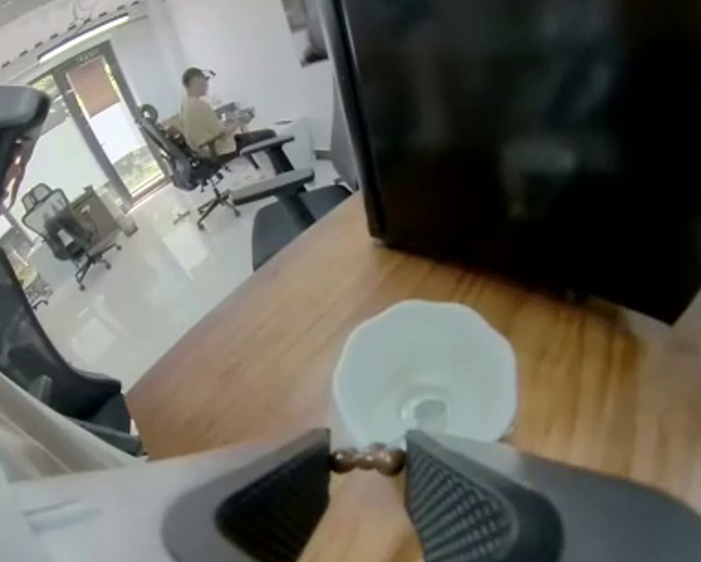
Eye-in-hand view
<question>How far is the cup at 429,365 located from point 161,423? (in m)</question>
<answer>Approximately 0.290 m.</answer>
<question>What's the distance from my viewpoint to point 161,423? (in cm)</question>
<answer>Approximately 24.9 cm.</answer>
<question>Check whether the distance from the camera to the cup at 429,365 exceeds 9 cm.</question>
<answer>Yep.</answer>
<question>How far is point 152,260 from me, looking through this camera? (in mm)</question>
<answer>Approximately 2408 mm.</answer>
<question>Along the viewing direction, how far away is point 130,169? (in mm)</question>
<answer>Approximately 3429 mm.</answer>
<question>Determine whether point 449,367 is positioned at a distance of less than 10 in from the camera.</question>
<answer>Yep.</answer>
